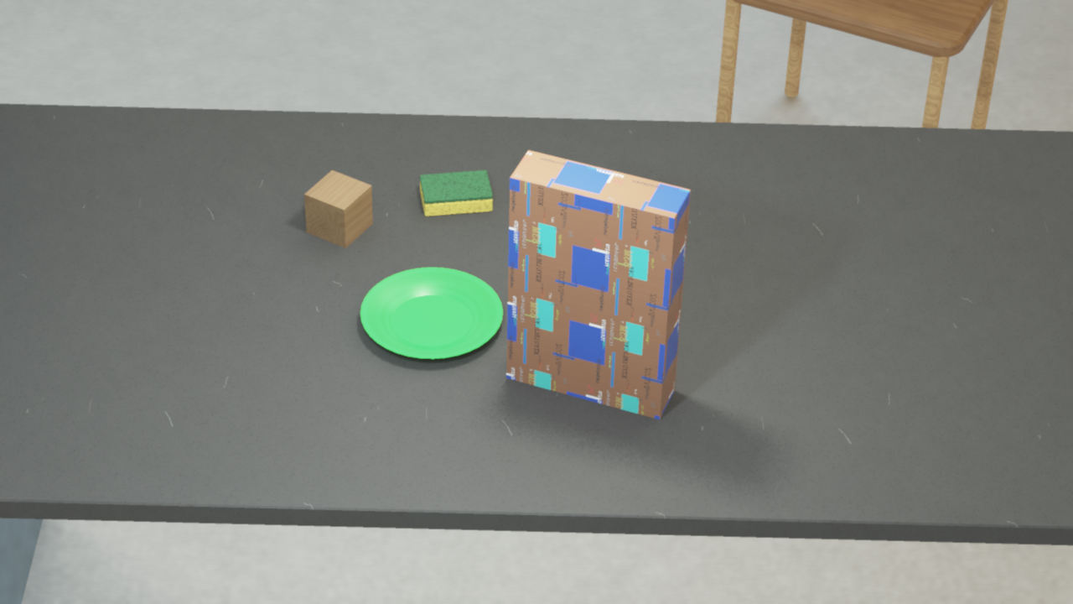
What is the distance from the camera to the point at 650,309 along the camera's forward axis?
255.9cm

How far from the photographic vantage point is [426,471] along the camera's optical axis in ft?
8.47

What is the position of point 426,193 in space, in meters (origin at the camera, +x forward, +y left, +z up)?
(2.939, 0.141, 0.139)

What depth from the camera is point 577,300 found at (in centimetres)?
259.1

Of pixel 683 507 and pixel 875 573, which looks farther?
pixel 875 573

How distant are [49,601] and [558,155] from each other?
1.08 meters

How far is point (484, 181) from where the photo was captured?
296.1 cm

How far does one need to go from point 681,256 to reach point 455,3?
232.1 centimetres

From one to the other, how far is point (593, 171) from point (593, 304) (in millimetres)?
157

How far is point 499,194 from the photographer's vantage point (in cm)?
298.4

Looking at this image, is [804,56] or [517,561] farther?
[804,56]

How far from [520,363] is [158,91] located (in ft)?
6.63

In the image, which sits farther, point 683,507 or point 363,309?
point 363,309

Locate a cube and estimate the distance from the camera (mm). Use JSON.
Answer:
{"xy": [339, 209], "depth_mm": 2856}

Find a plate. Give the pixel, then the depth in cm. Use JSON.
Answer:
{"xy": [431, 313], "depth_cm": 278.9}

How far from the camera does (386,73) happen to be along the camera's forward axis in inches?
179.90

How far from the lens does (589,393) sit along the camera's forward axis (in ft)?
8.76

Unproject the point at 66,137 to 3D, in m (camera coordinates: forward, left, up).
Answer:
(3.060, 0.627, 0.219)

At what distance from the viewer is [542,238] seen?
2554mm
